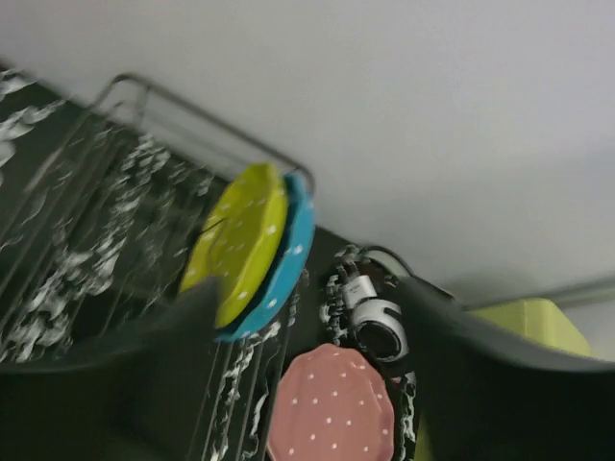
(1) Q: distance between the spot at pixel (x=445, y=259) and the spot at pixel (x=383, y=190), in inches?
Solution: I'd say 8.1 inches.
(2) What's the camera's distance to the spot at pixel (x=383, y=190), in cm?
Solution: Depth: 50.3 centimetres.
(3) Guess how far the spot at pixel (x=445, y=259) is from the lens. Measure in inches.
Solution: Depth: 24.7 inches.
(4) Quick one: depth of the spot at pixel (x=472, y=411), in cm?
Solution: Somewhere near 8.0 centimetres.
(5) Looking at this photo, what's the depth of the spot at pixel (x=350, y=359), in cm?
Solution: Its depth is about 53.2 centimetres.
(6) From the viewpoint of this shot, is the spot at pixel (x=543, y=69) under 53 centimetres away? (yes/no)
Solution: yes
